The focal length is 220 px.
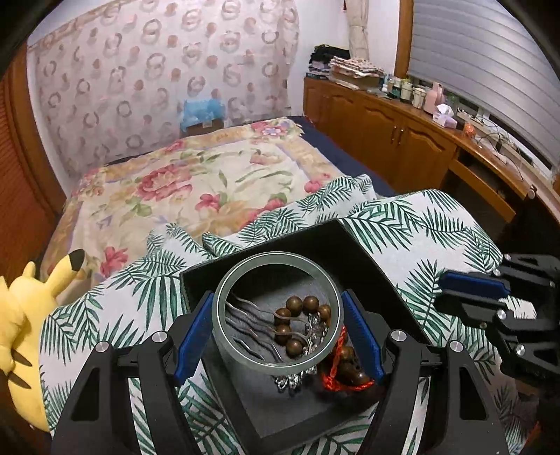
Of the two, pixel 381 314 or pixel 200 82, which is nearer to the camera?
pixel 381 314

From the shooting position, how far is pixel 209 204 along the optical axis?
2.263ft

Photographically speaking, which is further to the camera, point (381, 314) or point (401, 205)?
point (401, 205)

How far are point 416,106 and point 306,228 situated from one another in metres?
1.580

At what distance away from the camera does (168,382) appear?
5.2cm

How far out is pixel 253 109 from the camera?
5.435ft

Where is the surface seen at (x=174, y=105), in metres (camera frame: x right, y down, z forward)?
(-0.858, -1.083, 1.349)

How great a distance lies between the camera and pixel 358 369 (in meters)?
0.125

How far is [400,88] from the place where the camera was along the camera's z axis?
113.9 cm

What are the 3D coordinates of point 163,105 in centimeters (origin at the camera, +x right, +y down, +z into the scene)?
(-93.4, -106.7, 130.4)

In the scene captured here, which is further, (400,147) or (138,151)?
(138,151)

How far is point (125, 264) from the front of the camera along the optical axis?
1.632 feet

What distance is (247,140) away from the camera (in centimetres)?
102.8

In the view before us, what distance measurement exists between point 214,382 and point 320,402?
0.085m

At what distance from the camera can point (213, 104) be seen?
1.470m

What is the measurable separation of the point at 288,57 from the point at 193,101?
0.906 metres

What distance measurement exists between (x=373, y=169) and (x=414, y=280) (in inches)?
55.80
